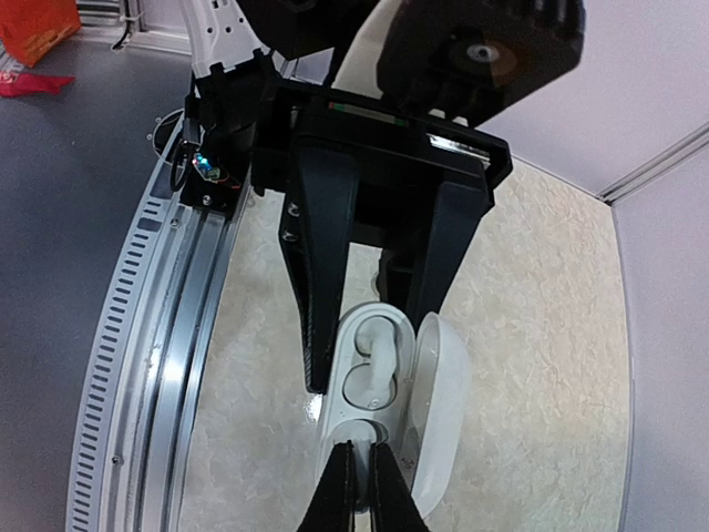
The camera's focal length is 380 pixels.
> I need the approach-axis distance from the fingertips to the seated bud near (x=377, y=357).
About 0.8 in.
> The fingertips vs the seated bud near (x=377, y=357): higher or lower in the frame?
Lower.
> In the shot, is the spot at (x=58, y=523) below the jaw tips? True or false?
True.
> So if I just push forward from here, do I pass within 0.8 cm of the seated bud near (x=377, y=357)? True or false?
False
